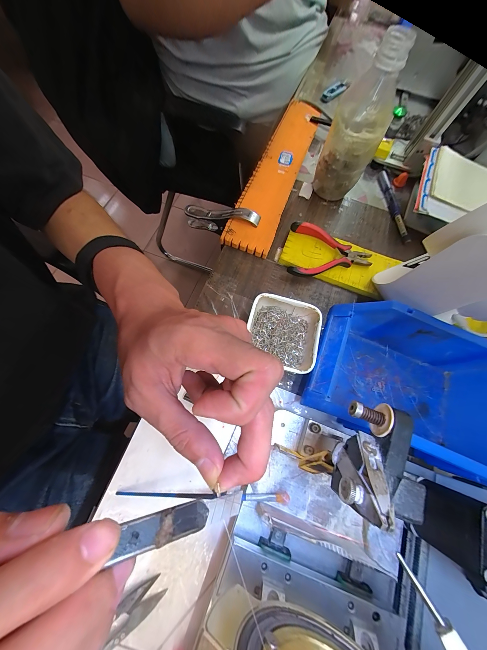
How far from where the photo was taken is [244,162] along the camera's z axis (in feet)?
1.72

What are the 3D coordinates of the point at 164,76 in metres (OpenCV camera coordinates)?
(-0.176, -0.552, 0.499)

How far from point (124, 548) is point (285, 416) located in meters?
0.17

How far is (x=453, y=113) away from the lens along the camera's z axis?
0.29 metres

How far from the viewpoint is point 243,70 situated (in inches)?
18.09

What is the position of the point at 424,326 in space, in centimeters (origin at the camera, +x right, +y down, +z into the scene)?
(17.3, 0.1, 21.5)

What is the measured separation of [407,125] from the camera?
1.283 feet

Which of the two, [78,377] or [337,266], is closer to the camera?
[337,266]

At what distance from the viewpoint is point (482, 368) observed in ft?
0.79

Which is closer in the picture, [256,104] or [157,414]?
[157,414]

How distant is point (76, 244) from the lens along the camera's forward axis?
0.704 ft

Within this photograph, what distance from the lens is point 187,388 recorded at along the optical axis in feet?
0.46

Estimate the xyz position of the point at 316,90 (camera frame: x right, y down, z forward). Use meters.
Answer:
(0.156, -0.504, 0.483)

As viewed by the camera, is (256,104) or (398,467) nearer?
(398,467)

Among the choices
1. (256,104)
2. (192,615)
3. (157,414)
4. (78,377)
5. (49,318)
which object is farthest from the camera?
(256,104)

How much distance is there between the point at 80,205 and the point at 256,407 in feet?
0.91

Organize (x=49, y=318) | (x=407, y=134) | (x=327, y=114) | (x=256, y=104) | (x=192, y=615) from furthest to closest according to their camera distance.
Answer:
(x=256, y=104) → (x=327, y=114) → (x=407, y=134) → (x=49, y=318) → (x=192, y=615)

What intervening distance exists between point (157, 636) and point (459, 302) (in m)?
0.39

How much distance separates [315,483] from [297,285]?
0.729 ft

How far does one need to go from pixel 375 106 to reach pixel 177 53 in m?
0.46

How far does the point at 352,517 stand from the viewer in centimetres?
20.6

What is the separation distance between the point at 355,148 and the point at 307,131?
0.17 meters

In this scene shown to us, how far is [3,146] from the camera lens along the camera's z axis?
7.31 inches
